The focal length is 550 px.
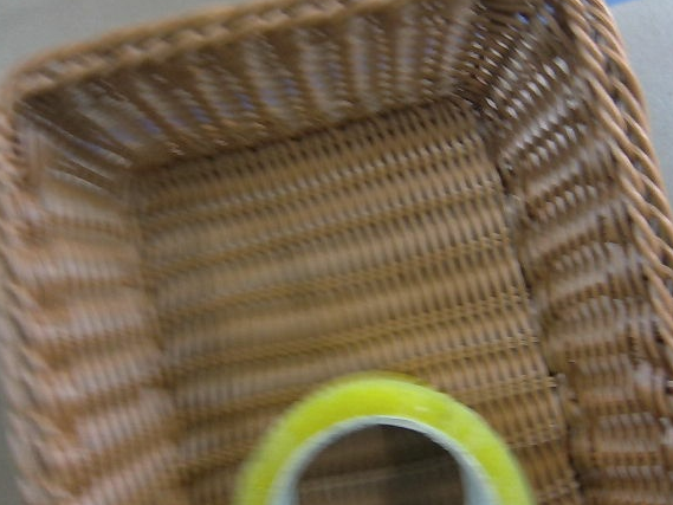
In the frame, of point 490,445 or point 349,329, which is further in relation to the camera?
point 349,329

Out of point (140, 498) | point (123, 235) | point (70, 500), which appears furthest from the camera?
point (123, 235)

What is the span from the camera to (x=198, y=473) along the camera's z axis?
9.62 inches

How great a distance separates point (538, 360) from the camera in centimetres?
24.3

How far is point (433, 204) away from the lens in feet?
0.838

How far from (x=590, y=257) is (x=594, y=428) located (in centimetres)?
7.2

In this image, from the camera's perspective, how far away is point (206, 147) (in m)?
0.259

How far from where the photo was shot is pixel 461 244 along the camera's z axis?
252mm

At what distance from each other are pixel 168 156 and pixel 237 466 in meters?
0.144

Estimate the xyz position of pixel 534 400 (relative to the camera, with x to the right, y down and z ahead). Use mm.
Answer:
(87, 65, 241)

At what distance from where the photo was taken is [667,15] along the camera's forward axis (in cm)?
27.3

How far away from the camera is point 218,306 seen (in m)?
0.253

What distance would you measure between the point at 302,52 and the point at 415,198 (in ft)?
0.272

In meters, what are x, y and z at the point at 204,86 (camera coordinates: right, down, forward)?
(-0.055, -0.069, 0.229)

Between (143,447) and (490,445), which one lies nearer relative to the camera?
(490,445)

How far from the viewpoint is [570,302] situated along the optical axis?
0.229m

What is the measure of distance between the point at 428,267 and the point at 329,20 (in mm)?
114

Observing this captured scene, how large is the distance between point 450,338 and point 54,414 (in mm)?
161

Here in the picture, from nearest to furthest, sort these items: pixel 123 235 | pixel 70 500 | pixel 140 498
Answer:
pixel 70 500 → pixel 140 498 → pixel 123 235

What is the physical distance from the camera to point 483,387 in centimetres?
24.3

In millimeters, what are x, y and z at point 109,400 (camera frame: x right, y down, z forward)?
(-92, 60, 226)

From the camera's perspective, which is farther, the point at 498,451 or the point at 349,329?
the point at 349,329

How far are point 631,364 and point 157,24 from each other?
22.1cm
